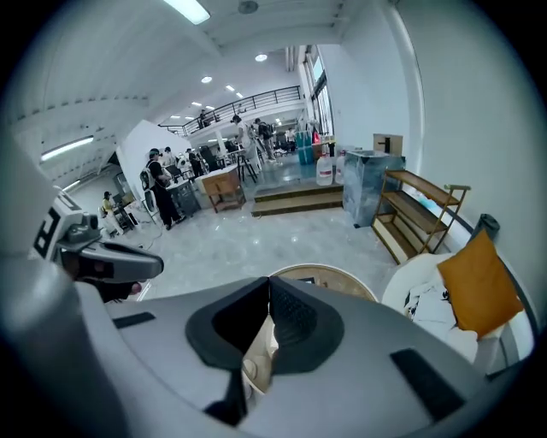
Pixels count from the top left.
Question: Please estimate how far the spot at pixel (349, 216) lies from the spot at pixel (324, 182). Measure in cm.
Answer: 76.9 cm

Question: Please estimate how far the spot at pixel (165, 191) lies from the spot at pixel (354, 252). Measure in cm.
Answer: 332.6 cm

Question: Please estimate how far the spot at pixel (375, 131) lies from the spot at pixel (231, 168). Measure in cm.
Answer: 231.3 cm

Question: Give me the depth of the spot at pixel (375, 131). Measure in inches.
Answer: 49.7 in

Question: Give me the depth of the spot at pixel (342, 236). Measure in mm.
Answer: 1308 mm

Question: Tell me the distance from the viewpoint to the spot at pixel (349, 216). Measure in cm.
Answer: 153.6 cm

